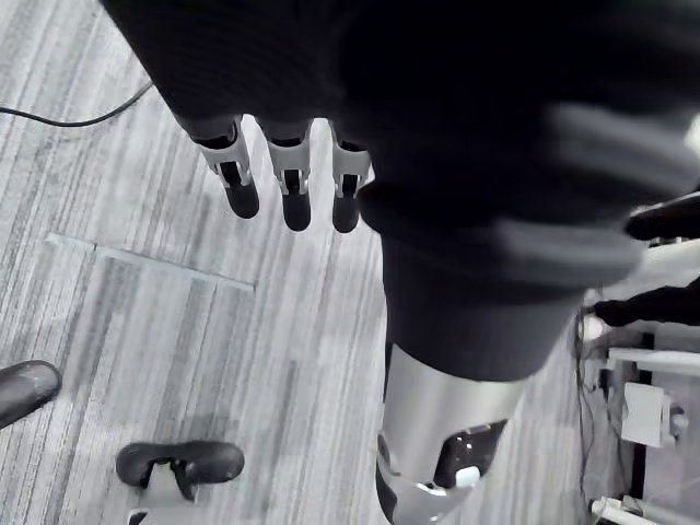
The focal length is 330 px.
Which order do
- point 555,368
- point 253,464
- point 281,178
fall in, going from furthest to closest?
point 555,368, point 253,464, point 281,178

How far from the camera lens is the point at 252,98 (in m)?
0.067

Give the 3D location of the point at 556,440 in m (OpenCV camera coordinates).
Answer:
(0.683, 0.587, 1.137)

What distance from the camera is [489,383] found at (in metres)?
0.062

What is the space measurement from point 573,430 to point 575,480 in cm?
18.5

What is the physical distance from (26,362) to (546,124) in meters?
0.606

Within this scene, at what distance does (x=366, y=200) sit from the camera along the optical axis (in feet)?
0.218

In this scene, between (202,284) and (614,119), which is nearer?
(614,119)

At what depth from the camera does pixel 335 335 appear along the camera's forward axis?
2.201 feet

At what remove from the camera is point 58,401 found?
44.5 centimetres

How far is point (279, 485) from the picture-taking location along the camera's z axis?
0.602 meters

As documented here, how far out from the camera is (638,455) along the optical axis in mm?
1547

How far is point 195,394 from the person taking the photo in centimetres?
53.2

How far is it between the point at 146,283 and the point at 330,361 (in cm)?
35.3

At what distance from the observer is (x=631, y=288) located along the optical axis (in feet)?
4.680

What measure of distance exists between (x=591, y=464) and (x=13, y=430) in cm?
169.5

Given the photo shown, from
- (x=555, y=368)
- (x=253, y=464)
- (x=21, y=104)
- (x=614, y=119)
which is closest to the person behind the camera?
(x=614, y=119)

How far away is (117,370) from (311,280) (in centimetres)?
33.1

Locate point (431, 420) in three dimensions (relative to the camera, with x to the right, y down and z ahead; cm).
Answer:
(1.6, 3.3, 7.3)

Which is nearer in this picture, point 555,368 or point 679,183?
point 679,183

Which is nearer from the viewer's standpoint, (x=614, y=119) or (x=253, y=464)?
(x=614, y=119)

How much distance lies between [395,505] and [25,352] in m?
0.559

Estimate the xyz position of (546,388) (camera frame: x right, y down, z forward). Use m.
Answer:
(0.635, 0.400, 1.115)
